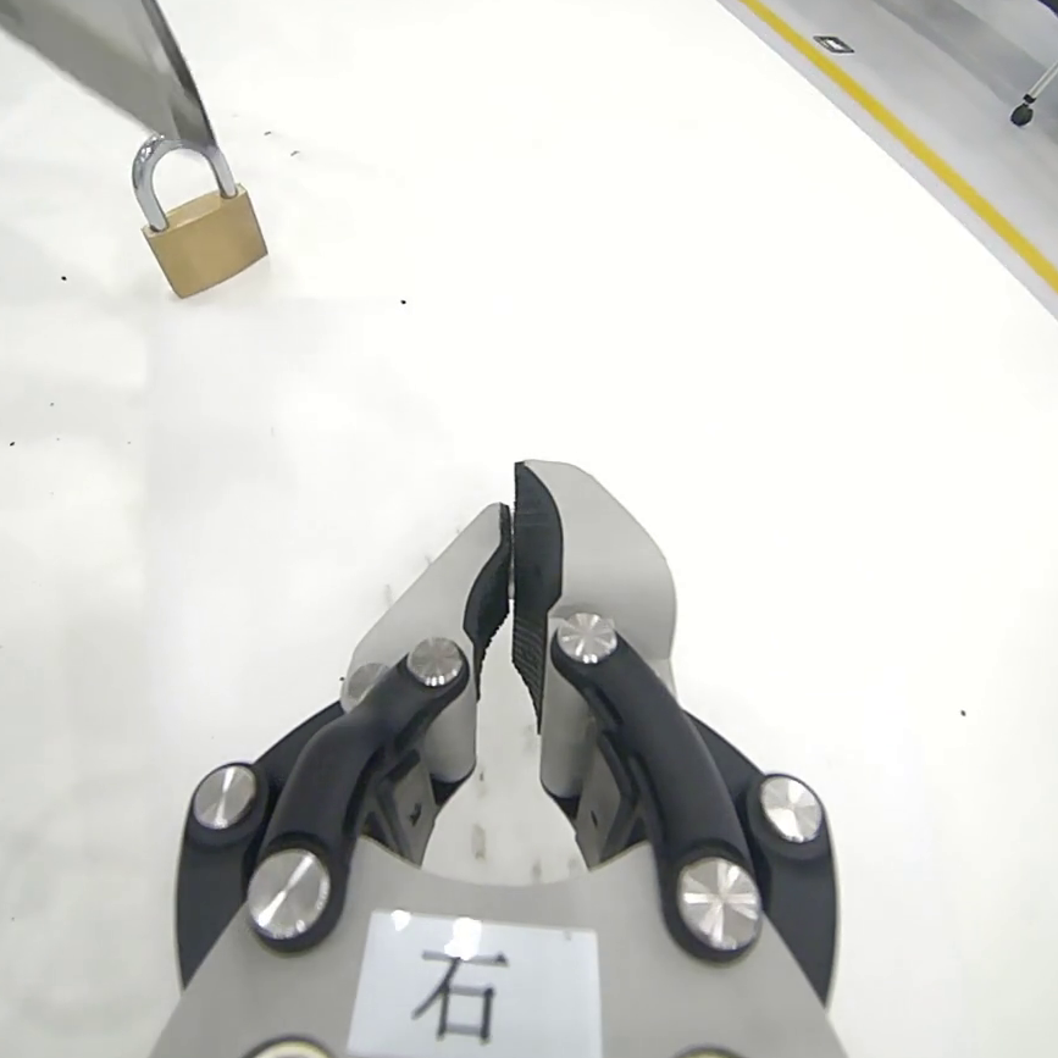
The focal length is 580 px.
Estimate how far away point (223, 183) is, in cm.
22.8
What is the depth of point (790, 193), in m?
0.308
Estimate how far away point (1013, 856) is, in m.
0.161
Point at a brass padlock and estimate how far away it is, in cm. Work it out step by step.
Location: (205, 241)
Endpoints: (143, 231), (237, 184)
Apparent size = sqrt((237 - 143)^2 + (231 - 184)^2) = 105 px
Actual size: about 4.2 cm
Depth = focal length * actual size / apparent size = 580 * 4.2 / 105 = 23.2 cm
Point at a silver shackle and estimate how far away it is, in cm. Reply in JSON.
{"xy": [221, 169], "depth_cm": 22.4}
